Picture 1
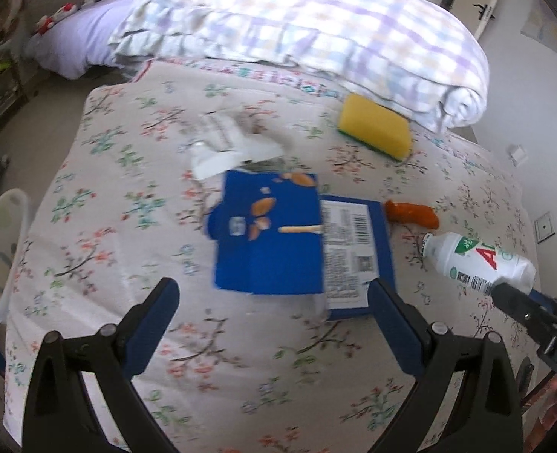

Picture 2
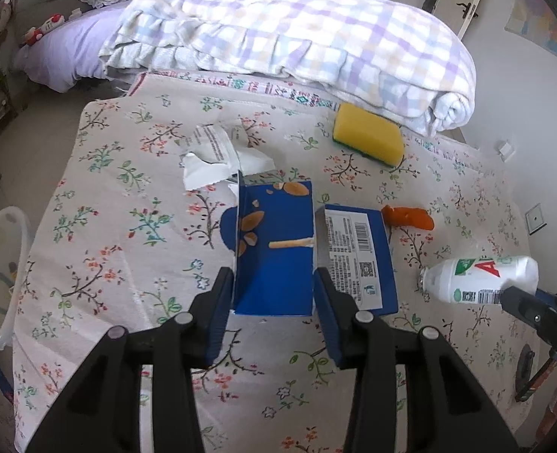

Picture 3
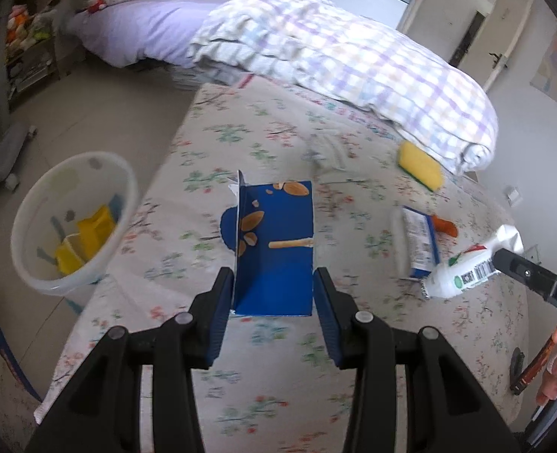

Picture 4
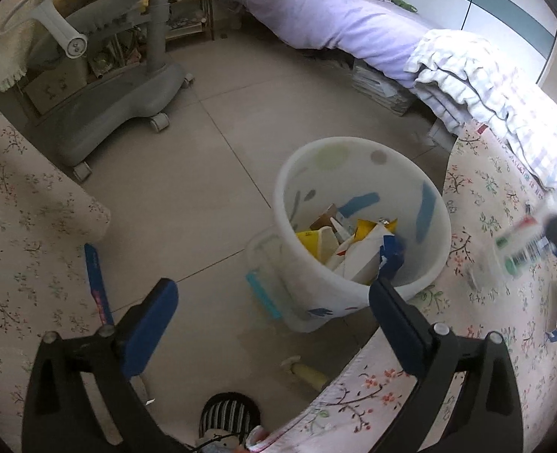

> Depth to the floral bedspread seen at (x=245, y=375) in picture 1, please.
~128 millimetres
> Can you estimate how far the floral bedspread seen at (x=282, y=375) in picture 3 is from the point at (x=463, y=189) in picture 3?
~505 millimetres
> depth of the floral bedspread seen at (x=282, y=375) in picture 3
~154 millimetres
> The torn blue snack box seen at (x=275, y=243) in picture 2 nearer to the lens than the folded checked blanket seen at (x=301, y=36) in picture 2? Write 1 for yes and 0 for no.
1
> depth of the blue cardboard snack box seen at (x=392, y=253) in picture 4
~218 millimetres
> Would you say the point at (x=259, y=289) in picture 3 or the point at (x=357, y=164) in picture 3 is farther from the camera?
the point at (x=357, y=164) in picture 3
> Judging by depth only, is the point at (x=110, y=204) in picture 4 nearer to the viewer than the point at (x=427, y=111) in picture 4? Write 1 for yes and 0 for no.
1
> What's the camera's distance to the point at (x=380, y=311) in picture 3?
~203 millimetres
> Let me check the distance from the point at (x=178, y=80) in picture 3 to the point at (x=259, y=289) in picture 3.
~991 millimetres
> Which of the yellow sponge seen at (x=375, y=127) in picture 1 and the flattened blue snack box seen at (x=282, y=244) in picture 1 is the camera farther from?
the yellow sponge
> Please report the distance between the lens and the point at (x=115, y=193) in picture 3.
~270 millimetres
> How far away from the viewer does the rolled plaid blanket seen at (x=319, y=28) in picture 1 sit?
~204 millimetres
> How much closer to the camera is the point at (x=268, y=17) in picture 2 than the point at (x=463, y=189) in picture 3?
168 millimetres
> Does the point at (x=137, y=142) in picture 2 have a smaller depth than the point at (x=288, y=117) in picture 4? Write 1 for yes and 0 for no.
1
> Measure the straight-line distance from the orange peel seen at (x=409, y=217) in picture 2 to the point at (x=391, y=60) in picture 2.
~199 millimetres
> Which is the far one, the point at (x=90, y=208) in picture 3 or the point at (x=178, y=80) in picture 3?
the point at (x=178, y=80) in picture 3
